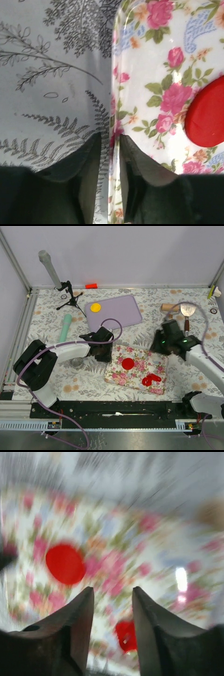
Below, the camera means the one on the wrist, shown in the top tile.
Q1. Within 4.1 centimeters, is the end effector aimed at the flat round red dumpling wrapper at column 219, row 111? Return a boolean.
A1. false

